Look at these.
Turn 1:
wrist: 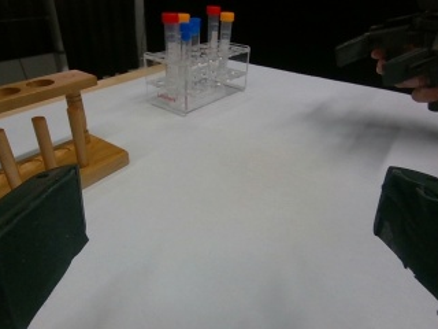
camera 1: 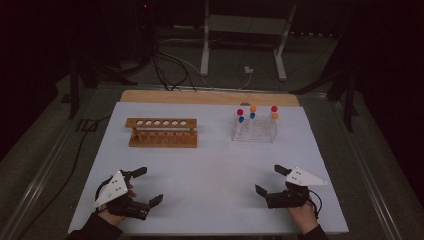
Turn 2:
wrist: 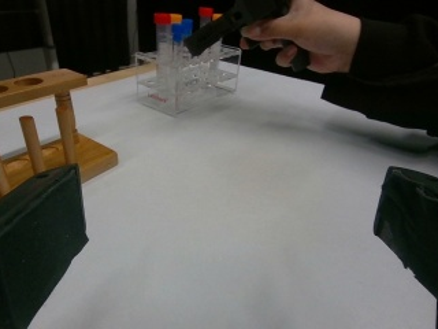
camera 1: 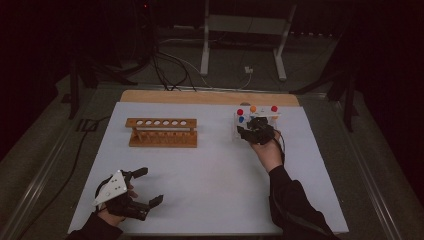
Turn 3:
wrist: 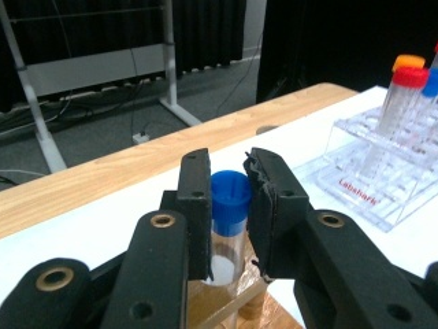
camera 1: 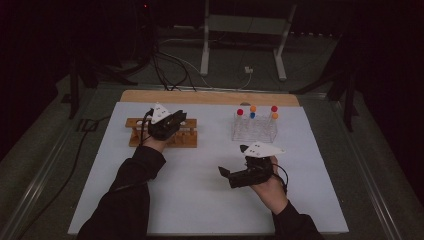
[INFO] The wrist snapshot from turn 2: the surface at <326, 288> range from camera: 20.2 cm
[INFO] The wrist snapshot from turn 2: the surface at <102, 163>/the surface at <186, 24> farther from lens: The surface at <186, 24>
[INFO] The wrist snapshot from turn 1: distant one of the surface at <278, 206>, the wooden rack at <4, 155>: The surface at <278, 206>
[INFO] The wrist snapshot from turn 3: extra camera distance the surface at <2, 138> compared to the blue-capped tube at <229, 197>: 142.3 cm
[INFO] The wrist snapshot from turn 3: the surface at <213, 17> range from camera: 222.5 cm
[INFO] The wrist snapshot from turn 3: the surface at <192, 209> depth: 7.6 cm
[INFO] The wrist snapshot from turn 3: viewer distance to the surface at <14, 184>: 121.6 cm
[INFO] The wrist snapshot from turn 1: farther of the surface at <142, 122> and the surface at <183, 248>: The surface at <142, 122>
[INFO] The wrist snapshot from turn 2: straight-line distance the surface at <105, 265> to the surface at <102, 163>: 11.5 cm
